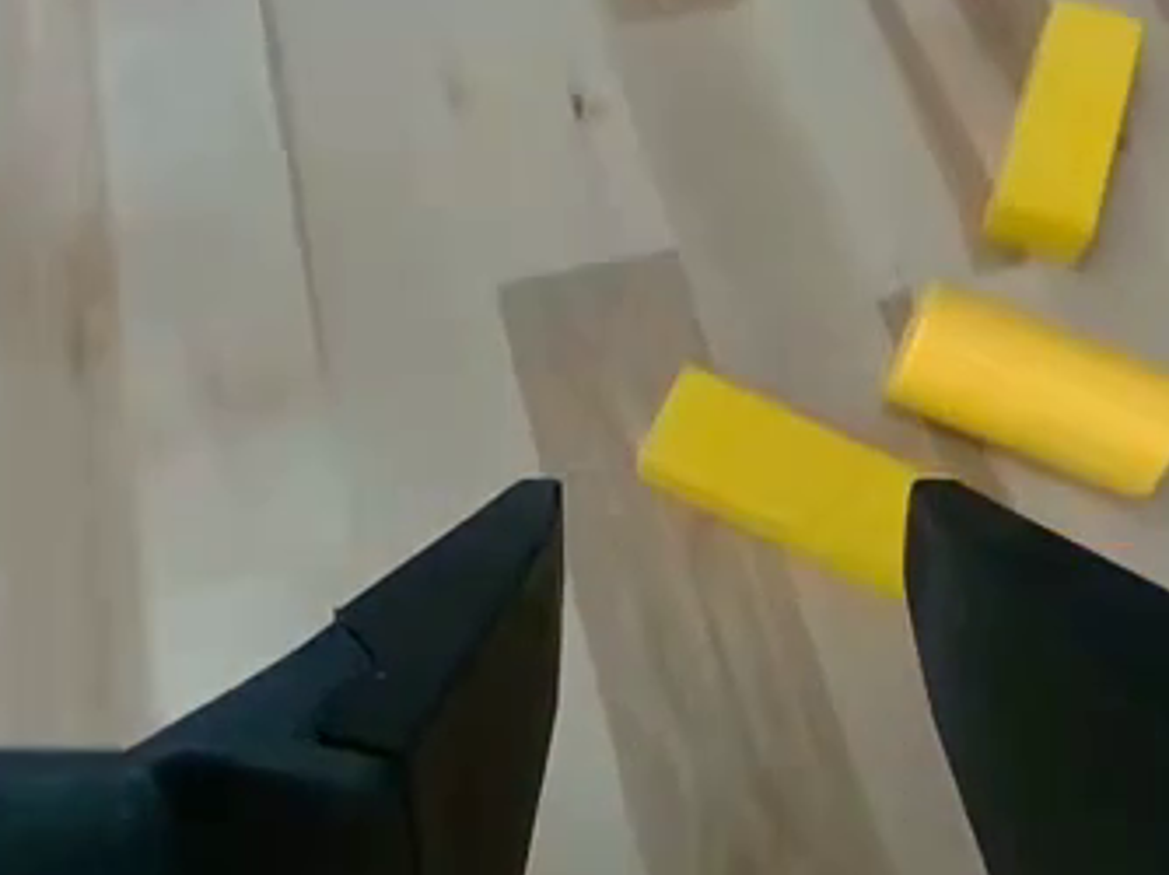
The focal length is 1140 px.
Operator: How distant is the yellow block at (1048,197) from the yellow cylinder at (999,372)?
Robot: Going straight from the yellow cylinder at (999,372) to the yellow block at (1048,197) covers 6.1 centimetres.
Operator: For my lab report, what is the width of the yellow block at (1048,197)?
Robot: The real-world width of the yellow block at (1048,197) is close to 2.5 centimetres.
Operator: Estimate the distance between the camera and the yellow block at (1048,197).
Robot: The yellow block at (1048,197) appears at a camera distance of 27.9 centimetres.
